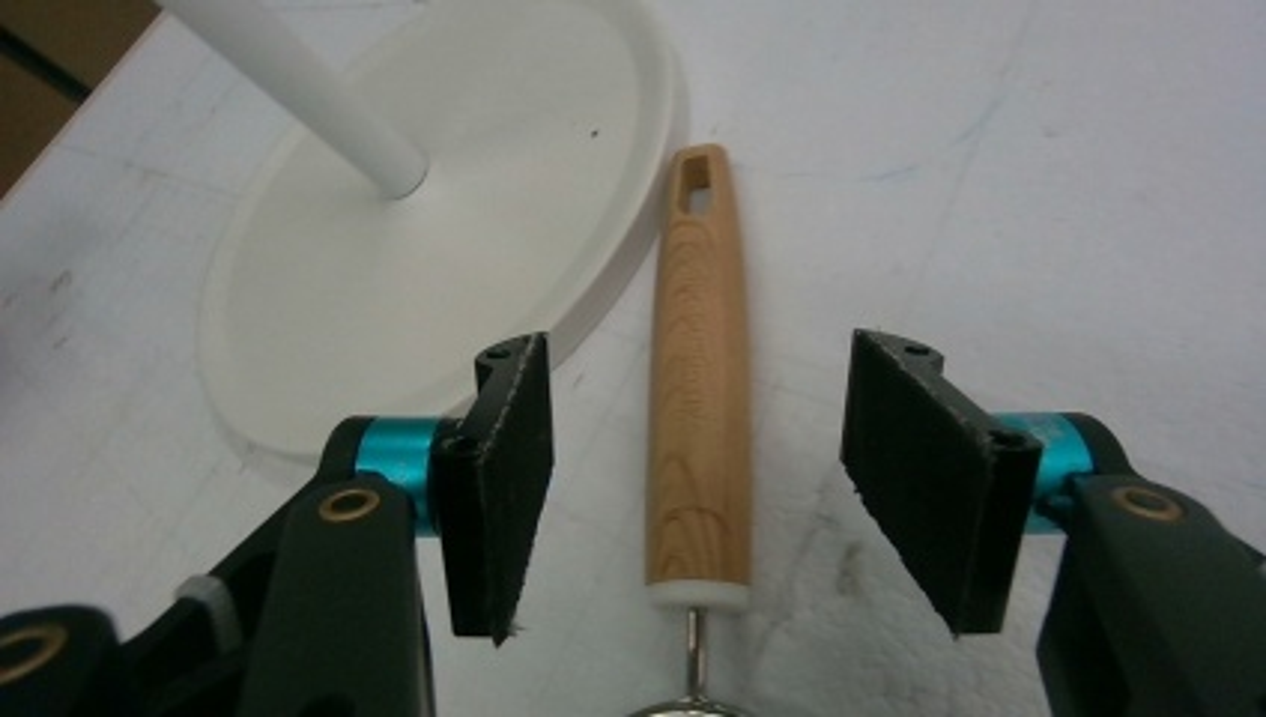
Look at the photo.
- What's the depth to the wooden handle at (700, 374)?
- 14.9 cm.
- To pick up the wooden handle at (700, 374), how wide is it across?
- 2.2 cm.
